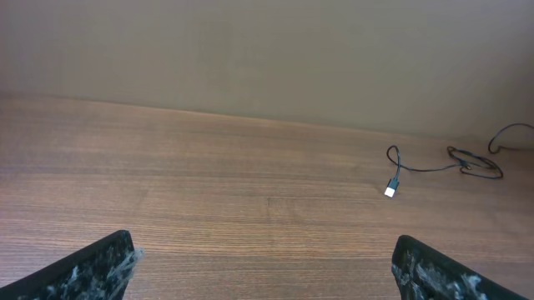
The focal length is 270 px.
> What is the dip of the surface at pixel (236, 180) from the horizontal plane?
approximately 0 deg
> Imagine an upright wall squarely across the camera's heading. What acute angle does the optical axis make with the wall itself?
approximately 61 deg
